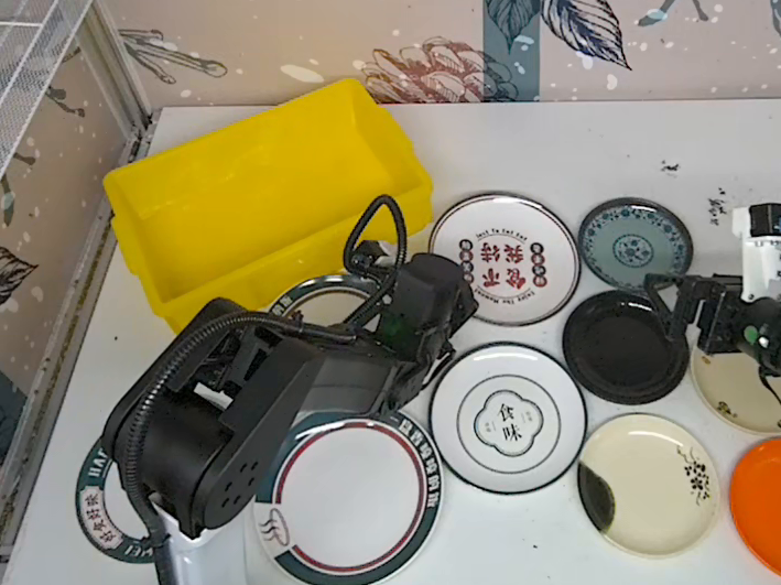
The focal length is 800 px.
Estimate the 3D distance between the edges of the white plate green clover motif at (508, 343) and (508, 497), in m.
0.172
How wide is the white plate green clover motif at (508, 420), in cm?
18.1
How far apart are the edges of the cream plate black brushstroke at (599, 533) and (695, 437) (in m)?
0.151
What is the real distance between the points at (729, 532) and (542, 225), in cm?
43.1
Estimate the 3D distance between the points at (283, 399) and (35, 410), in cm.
64.8
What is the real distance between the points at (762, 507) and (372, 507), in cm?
41.4
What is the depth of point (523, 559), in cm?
82.3
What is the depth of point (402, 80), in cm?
125.9
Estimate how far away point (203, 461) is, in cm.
48.8
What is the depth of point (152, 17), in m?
1.174
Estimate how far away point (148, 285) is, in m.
0.938
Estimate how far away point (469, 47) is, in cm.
122.5
